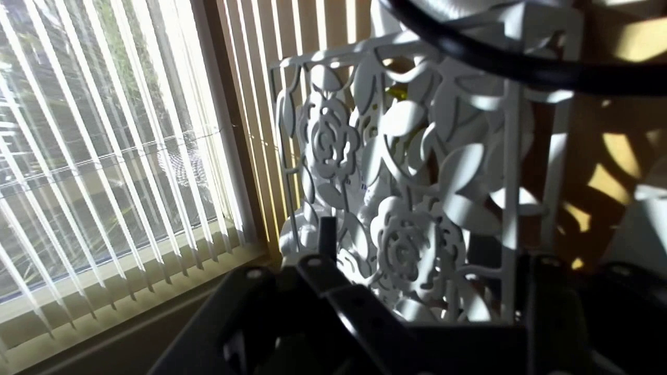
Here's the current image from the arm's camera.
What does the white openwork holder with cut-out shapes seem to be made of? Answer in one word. Metal
I want to know how far the white lattice at <459, 169> is from the surface at <645, 41>. Reply in plain English. The white lattice at <459, 169> and the surface at <645, 41> are 5.9 centimetres apart.
What distance is the white lattice at <459, 169> from the camera at? Reply in plain English. From the viewpoint of this photo, the white lattice at <459, 169> is 13.3 centimetres away.
Please tell me the depth of the surface at <552, 121> as seen from the camera. Reply in plain English. In this image, the depth of the surface at <552, 121> is roughly 12.2 centimetres.
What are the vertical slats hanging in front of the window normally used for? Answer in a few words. Blocking light and giving privacy
How far does the camera sit from the surface at <64, 79>? Reply in plain English. Along the camera's viewing axis, the surface at <64, 79> is 36.4 centimetres out.
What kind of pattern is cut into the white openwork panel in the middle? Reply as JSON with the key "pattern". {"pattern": "flowers and leaves"}
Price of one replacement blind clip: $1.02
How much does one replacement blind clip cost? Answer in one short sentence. One replacement blind clip costs $1.02.
